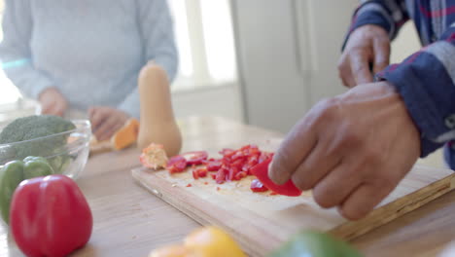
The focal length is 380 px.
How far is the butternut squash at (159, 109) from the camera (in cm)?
113.7
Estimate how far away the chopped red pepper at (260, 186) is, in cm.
71.1
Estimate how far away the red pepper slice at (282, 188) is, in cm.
65.9
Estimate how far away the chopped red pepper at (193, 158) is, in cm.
98.6
